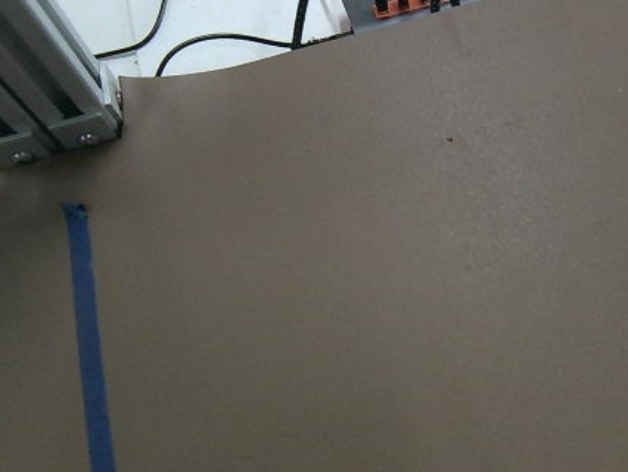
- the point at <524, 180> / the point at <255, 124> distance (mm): 138
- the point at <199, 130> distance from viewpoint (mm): 355
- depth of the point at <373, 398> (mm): 289
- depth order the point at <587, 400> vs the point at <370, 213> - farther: point at <370, 213>
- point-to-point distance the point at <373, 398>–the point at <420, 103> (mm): 150
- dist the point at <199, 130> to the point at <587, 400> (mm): 225
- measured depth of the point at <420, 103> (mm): 345
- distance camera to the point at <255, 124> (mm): 353
